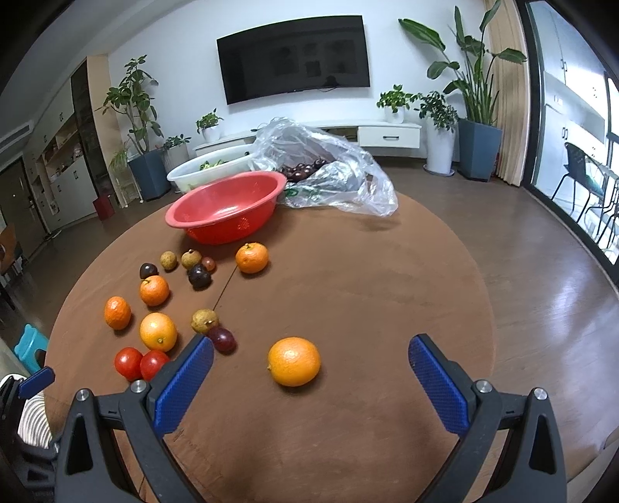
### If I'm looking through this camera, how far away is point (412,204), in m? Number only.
0.37

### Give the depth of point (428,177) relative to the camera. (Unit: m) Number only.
1.73

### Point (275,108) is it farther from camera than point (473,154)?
Yes

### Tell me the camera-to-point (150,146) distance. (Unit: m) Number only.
1.93

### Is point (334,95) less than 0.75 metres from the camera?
No

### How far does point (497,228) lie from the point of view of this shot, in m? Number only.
1.11

